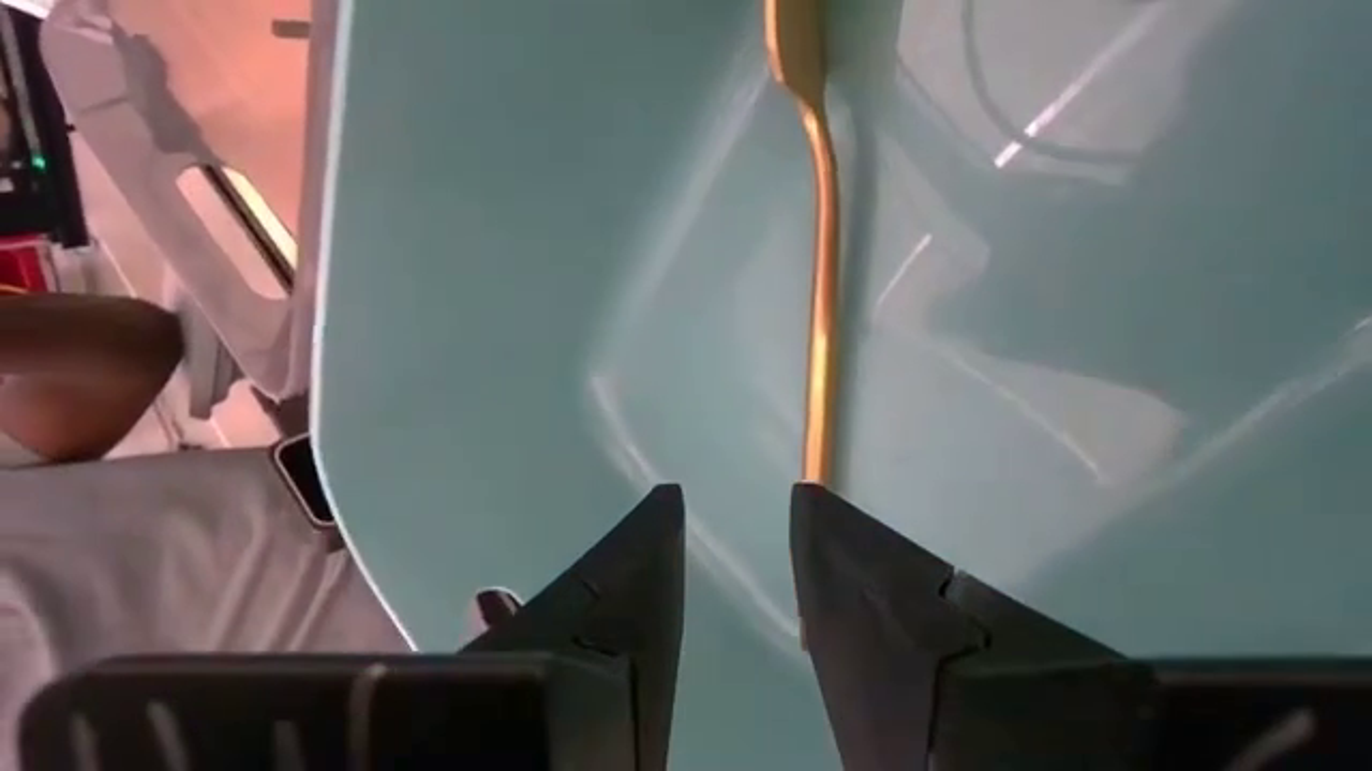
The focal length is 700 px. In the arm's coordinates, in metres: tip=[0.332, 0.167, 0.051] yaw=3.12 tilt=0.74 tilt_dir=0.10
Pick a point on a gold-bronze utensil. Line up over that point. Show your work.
Gold-bronze utensil: at (815, 303)
Going straight down, the gripper lands at: (912, 393)
Offset right in the image ≈ -0.022 m
Offset up in the image ≈ 0.016 m
Image right, in the arm's axes = (cos(yaw), sin(yaw)) = (cos(3.12), sin(3.12)) = (-1.000, 0.022)
Image up, in the arm's axes = (-sin(yaw), cos(yaw)) = (-0.022, -1.000)
Move = offset right · image right + offset up · image up = -0.022 · (-1.000, 0.022) + 0.016 · (-0.022, -1.000) = (0.022, -0.016) m
Target = tip + move = (0.332, 0.167) + (0.022, -0.016) = (0.354, 0.151) m
Distance to move = √(0.022² + (-0.016)²) = 0.027 m
Already lined up (within 0.02 m)? 0.027 ≥ 0.02, so no
